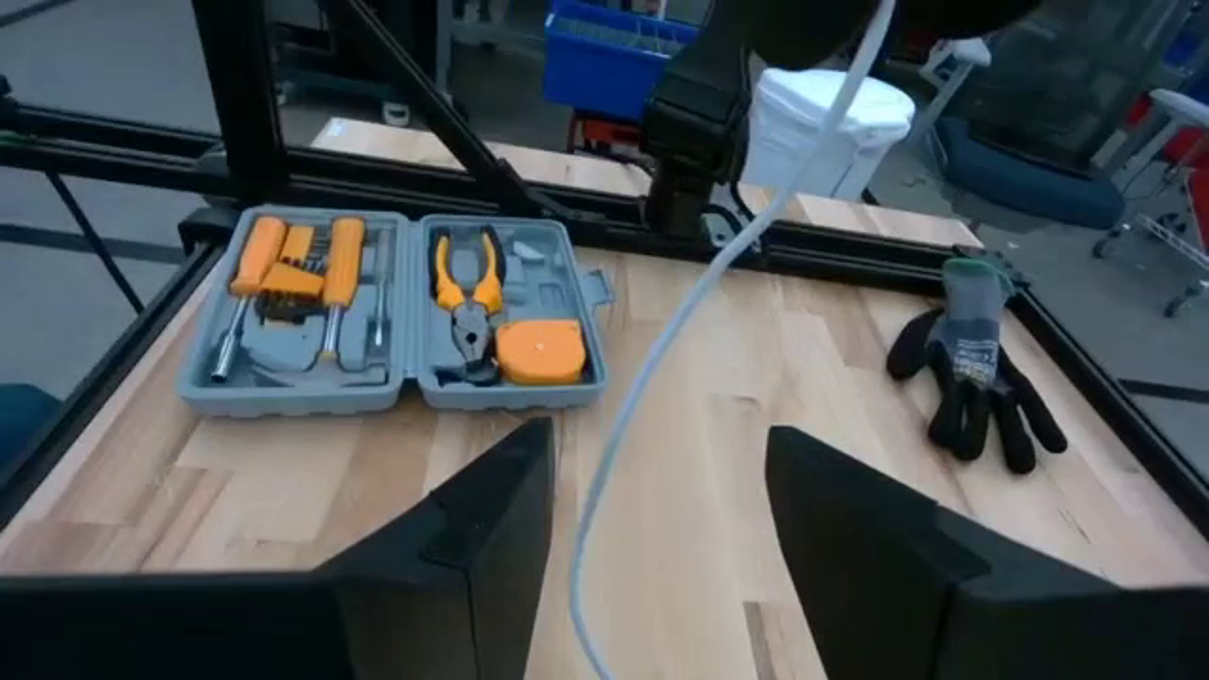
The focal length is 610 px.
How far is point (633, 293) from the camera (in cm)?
51.0
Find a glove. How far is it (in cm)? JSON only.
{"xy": [947, 340], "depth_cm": 52.3}
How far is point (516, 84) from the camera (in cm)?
261.8
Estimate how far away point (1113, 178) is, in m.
1.769
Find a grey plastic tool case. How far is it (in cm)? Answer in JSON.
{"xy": [552, 291], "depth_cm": 46.9}
